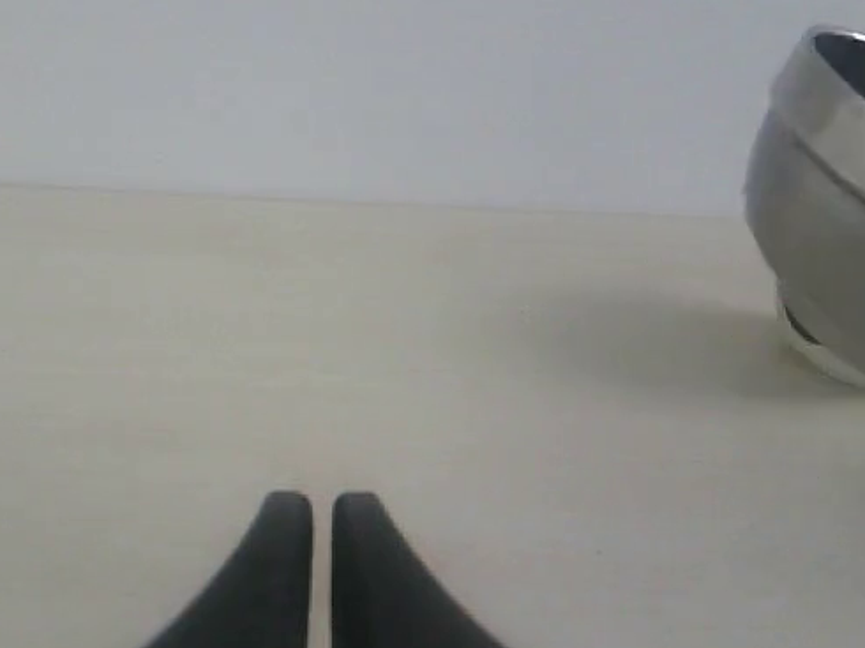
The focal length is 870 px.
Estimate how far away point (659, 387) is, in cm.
47.9
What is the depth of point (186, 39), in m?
0.621
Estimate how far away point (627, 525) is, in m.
0.386
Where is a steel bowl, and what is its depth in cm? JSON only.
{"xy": [837, 216], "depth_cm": 35.3}
